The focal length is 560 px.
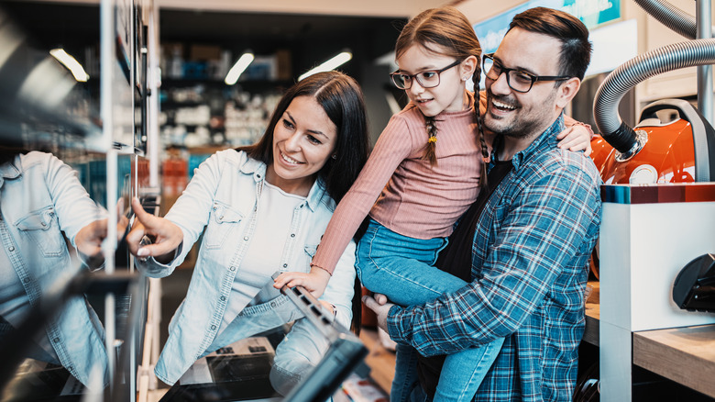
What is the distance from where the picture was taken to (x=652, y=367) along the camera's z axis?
125cm

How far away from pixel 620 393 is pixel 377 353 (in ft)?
8.86

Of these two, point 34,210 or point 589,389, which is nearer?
point 34,210

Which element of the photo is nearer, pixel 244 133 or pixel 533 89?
pixel 533 89

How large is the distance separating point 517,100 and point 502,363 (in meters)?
0.69

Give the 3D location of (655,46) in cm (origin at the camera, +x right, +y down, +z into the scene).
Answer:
(165, -85, 308)

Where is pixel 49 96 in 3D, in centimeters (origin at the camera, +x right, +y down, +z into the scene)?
(-30, -10, 54)

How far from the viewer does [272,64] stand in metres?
8.04

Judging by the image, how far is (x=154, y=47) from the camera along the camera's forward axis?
3424mm

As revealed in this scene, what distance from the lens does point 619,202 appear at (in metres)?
1.33

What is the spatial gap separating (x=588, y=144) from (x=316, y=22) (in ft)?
20.1

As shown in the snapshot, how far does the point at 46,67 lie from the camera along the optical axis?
0.52 m

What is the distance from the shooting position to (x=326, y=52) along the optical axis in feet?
26.2

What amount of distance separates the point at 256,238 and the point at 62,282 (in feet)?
3.36

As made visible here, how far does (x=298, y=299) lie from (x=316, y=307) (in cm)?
11

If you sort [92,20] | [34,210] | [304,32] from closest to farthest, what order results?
[34,210]
[92,20]
[304,32]

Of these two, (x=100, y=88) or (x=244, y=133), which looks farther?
(x=244, y=133)

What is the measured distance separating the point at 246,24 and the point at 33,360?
285 inches

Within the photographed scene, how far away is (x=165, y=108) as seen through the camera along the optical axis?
769 cm

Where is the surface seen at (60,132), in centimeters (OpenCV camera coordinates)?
(-32, -7, 59)

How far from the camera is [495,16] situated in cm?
423

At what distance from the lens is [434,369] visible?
1635 mm

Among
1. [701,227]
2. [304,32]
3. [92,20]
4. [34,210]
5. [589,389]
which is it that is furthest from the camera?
[304,32]
